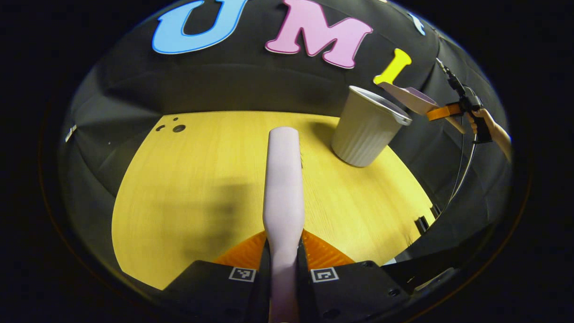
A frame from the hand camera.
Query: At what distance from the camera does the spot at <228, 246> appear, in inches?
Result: Around 8.6 in.
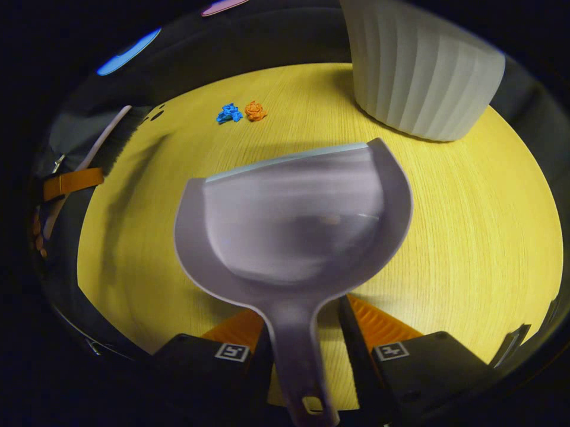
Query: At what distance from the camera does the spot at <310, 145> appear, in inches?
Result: Around 8.1 in.
